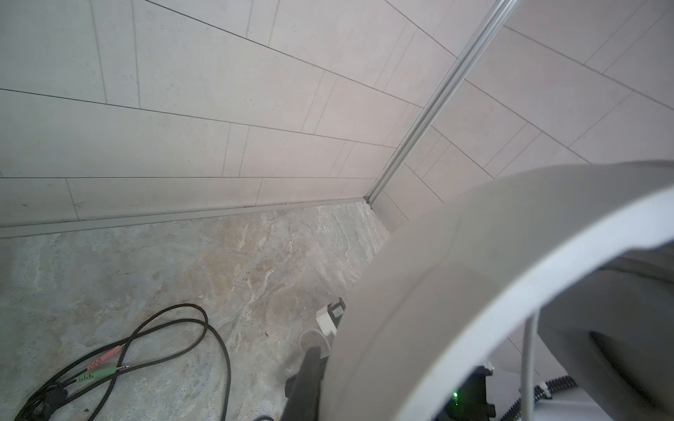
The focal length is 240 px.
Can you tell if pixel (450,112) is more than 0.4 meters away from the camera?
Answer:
Yep
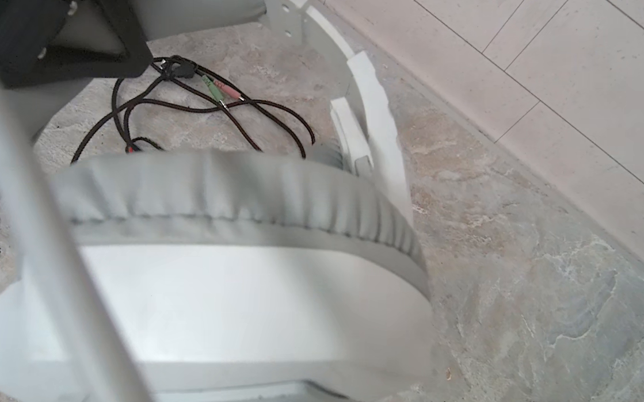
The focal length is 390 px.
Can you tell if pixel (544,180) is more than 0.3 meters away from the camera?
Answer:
Yep
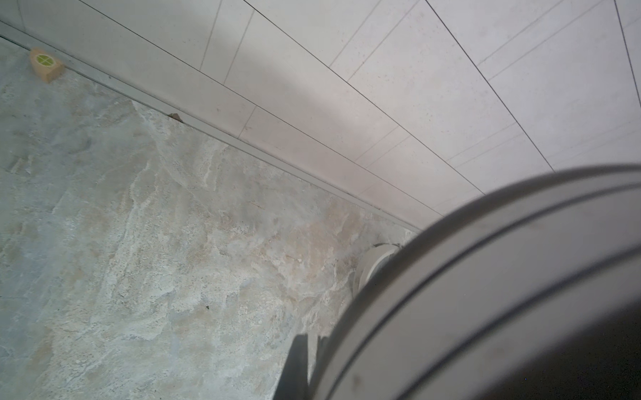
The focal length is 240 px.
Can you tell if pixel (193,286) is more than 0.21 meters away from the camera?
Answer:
Yep
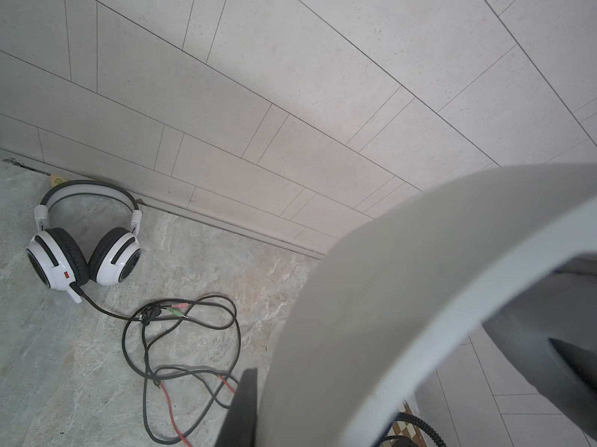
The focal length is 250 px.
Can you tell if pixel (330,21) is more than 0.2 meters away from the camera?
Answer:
Yep
